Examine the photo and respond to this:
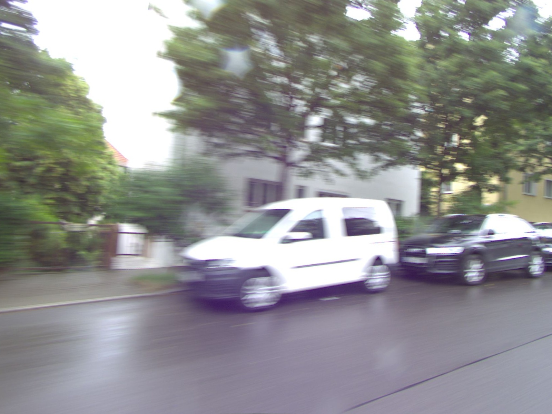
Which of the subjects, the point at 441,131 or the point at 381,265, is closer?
the point at 381,265

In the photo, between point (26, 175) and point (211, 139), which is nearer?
point (211, 139)

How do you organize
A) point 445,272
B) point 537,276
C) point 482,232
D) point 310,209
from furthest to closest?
point 537,276, point 482,232, point 445,272, point 310,209

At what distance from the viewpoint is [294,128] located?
885 centimetres

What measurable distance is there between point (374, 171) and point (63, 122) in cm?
1218

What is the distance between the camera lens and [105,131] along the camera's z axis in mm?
11160

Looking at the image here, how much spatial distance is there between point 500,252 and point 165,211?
785 centimetres

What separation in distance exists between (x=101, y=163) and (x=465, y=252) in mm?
25760

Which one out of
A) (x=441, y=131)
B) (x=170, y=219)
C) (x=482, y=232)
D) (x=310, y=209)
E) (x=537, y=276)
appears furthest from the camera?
(x=441, y=131)

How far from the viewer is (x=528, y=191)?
69.7 feet

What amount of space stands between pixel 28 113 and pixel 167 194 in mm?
7664

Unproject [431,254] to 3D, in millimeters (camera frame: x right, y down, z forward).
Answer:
(3490, 1024, 7816)

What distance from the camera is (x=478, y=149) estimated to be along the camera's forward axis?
12294 millimetres

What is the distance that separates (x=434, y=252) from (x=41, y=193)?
22711 millimetres

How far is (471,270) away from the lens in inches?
312

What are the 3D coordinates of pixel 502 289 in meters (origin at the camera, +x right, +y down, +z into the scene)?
(4.54, 1.59, 7.02)

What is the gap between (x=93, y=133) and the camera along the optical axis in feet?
34.8

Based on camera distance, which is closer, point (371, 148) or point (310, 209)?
point (310, 209)

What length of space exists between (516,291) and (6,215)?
1184 centimetres

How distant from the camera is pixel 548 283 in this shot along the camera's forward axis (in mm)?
7856

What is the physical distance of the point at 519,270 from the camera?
9143 mm

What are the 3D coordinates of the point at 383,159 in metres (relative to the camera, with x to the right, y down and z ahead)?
(3.99, -1.69, 12.88)

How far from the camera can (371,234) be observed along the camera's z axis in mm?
6789
